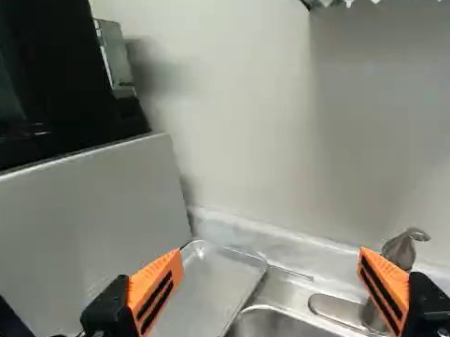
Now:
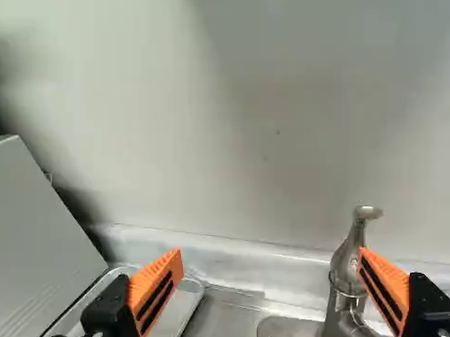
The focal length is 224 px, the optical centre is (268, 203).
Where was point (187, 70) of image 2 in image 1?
[296, 105]
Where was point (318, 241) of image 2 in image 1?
[365, 240]
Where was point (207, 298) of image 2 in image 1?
[268, 274]
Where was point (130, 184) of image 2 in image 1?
[226, 177]
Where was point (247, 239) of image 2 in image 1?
[307, 231]
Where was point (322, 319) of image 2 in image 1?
[359, 302]
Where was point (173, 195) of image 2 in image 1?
[257, 189]
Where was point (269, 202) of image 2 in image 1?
[332, 203]
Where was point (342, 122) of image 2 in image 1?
[400, 151]
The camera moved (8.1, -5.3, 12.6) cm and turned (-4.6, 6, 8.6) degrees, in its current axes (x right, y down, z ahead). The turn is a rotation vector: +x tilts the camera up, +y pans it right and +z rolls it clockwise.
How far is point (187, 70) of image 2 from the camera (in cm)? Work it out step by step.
In image 1: (296, 105)
Lens distortion: small
Without the rotation = (296, 105) rotated by (4.6, -6, -8.6) degrees = (256, 82)
Disparity in x = 256 − 187 = 69 px
Pixels from centre = 256 − 268 = -12 px
Depth = (focal length × move right − pixels from centre × move ahead) / disparity = (224 × 8.1 − (-12) × 12.6) / 69 = (1814.4 − (-151.2)) / 69 = 1965.6 / 69 = 28.5 cm
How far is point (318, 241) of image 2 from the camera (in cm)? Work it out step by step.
In image 1: (365, 240)
Lens distortion: small
Without the rotation = (365, 240) rotated by (4.6, -6, -8.6) degrees = (341, 208)
Disparity in y = 208 − 241 = -33 px
Pixels from centre = 208 − 203 = 5 px
Depth = (focal length × move down − pixels from centre × move ahead) / disparity = (224 × (-5.3) − 5 × 12.6) / (-33) = (-1187.2 − 63) / (-33) = -1250.2 / (-33) = 37.9 cm
